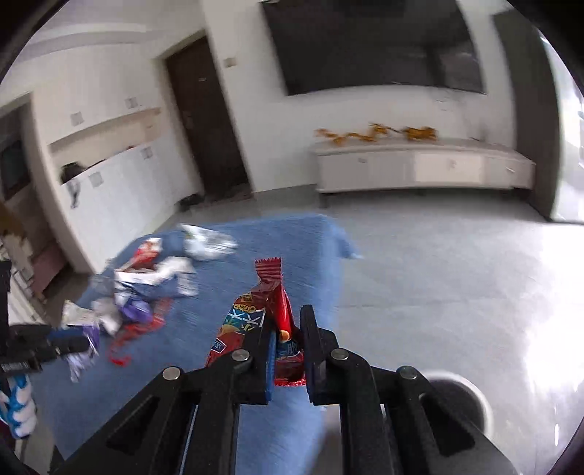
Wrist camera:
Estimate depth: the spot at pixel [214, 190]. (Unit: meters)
2.335 m
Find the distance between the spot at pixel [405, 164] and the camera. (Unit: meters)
1.205 m
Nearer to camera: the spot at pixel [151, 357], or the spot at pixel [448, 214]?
the spot at pixel [151, 357]
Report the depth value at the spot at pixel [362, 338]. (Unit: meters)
0.679 m
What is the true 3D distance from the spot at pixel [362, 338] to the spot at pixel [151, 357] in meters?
0.635 m
